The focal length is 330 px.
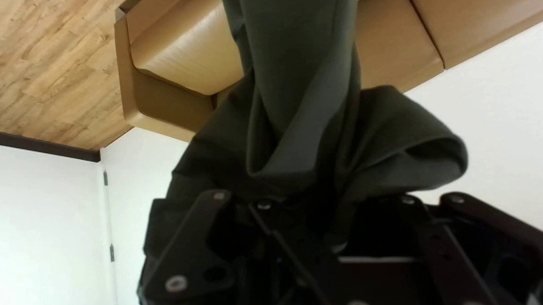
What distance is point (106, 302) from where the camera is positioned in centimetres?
244.8

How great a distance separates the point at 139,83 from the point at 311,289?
1.613 m

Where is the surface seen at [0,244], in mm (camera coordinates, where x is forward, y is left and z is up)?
(2109, 1692, -577)

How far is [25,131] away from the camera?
2.473 meters

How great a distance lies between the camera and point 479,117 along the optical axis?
142.9 cm

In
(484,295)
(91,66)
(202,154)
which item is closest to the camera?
(484,295)

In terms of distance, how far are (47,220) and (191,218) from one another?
280.5 centimetres

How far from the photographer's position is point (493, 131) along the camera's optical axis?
4.552 feet

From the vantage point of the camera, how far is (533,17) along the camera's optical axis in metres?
1.347

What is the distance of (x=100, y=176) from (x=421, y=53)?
266.7cm

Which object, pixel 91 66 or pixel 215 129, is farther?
pixel 91 66

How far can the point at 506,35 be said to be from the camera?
140.2cm

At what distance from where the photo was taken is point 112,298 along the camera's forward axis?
98.51 inches

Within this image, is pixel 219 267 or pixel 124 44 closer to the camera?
pixel 219 267

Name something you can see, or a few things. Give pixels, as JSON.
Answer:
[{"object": "dark green garment", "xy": [299, 105]}]

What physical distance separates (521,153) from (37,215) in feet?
9.428

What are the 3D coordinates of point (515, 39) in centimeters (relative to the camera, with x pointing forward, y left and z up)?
(140.3, -104.4, 48.5)

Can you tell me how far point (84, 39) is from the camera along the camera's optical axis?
74.29 inches
